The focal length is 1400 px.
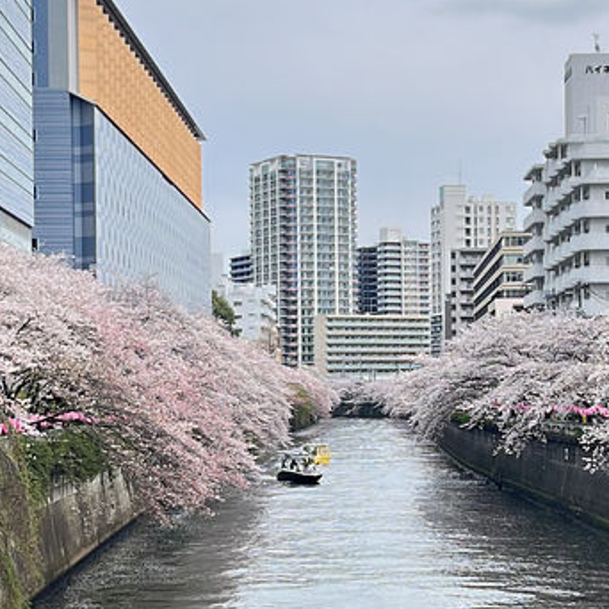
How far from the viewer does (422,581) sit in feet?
129

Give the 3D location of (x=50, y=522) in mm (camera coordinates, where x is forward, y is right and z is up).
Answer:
(39683, -7144, -6153)

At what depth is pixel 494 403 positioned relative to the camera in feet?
246

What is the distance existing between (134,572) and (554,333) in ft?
129

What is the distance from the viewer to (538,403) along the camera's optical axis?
66.9m

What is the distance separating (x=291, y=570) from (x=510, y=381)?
112 feet

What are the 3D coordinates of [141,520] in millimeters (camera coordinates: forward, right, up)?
(57602, -6681, -8882)

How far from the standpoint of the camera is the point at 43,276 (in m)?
48.1

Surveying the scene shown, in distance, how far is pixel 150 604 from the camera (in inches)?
1409

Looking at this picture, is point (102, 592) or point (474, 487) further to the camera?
point (474, 487)

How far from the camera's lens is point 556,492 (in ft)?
208

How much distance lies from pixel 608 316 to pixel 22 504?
4080 centimetres

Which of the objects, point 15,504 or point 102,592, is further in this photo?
point 102,592

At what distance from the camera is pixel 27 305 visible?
4064 cm

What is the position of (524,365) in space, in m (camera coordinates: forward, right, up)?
(71.59, 11.30, -3.15)

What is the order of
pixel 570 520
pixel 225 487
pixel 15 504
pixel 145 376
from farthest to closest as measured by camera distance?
pixel 225 487
pixel 570 520
pixel 145 376
pixel 15 504

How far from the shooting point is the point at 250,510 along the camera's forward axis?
60.9 meters

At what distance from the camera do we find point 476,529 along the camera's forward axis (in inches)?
2074

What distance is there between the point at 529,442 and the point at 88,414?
115 feet

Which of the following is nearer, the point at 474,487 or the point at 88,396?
the point at 88,396

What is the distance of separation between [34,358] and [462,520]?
2379 cm

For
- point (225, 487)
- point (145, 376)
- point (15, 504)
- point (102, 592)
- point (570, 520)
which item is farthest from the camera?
point (225, 487)

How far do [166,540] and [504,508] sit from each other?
17.9 metres
